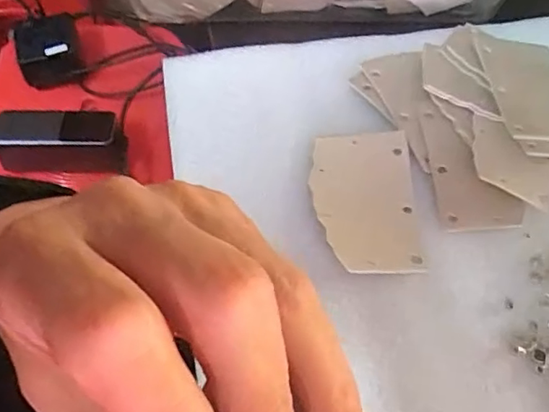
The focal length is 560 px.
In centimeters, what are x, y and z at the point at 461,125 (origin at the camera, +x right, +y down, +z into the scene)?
(10.7, -4.6, 32.1)

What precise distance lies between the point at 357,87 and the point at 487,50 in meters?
0.08

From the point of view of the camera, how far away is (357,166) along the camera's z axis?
12.21 inches

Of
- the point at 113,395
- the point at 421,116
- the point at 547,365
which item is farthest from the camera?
the point at 421,116

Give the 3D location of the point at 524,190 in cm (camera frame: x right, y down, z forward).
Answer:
(13.4, -0.8, 30.1)

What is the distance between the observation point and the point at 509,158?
30.8cm

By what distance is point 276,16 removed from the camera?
1.287ft

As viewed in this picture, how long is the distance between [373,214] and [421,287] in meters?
0.04

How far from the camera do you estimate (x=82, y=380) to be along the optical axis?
10.6cm

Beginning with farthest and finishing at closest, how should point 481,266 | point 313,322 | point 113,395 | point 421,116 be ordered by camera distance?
point 421,116 → point 481,266 → point 313,322 → point 113,395

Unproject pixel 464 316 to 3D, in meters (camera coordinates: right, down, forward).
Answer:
(0.093, 0.054, 0.274)

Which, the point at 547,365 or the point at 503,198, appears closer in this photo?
the point at 547,365

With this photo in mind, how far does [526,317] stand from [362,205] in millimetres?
97

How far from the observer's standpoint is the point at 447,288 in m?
0.28

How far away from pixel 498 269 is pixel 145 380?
0.23 m

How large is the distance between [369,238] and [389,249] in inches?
0.45

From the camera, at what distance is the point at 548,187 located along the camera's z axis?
0.30 metres

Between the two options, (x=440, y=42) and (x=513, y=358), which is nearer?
(x=513, y=358)

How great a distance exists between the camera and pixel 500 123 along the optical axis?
0.32 meters

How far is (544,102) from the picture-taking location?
1.051 ft

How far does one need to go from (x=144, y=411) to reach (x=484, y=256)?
0.747 ft

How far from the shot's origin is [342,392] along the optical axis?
0.445ft

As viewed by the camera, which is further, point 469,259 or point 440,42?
point 440,42
